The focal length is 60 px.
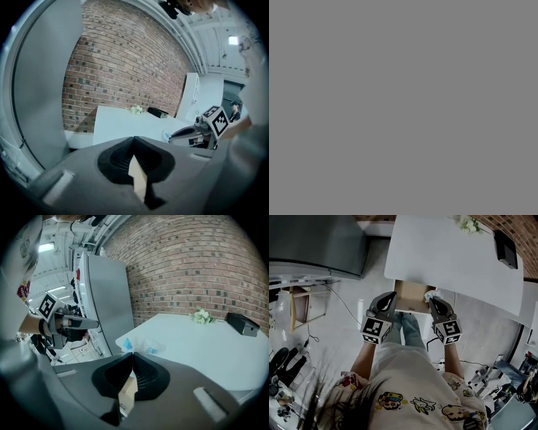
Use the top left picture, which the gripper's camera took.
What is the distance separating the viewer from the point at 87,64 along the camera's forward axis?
475mm

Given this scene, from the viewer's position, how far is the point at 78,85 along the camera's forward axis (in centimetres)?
49.4

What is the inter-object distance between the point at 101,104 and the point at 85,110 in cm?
19.2

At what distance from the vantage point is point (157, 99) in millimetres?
1075

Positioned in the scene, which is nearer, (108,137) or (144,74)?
(108,137)

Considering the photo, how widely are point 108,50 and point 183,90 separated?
193.1cm

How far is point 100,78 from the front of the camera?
0.582 m

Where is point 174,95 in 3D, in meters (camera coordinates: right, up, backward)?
(0.890, 0.255, -1.324)

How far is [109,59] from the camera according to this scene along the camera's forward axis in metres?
0.558

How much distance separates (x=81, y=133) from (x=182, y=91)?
226.4cm

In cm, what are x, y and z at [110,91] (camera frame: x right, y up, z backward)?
(-28.4, 17.2, -67.7)

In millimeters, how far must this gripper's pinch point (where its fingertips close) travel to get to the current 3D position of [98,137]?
236

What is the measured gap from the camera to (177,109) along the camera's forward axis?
159.4 cm

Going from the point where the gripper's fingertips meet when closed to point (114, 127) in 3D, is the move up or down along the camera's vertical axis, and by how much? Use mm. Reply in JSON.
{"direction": "down", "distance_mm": 71}

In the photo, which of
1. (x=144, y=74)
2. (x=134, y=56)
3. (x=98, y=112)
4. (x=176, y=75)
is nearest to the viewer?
(x=98, y=112)

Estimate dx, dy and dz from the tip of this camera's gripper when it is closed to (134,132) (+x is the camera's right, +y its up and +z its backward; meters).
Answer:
(-0.016, -0.105, -0.260)

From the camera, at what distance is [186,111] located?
1312 mm

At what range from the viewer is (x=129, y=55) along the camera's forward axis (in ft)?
2.102

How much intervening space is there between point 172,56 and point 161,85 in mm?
705

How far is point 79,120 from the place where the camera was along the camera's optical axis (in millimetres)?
584

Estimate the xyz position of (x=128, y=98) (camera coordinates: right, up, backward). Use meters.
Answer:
(-0.092, 0.110, -0.808)

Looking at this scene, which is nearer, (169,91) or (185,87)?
(169,91)

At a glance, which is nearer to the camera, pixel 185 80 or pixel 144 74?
pixel 144 74

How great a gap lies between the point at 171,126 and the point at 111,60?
0.978 metres

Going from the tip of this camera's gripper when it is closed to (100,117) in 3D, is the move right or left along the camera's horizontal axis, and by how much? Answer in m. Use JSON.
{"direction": "left", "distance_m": 0.257}

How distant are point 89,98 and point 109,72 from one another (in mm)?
346

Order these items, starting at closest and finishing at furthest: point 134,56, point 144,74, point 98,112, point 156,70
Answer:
point 98,112
point 134,56
point 144,74
point 156,70
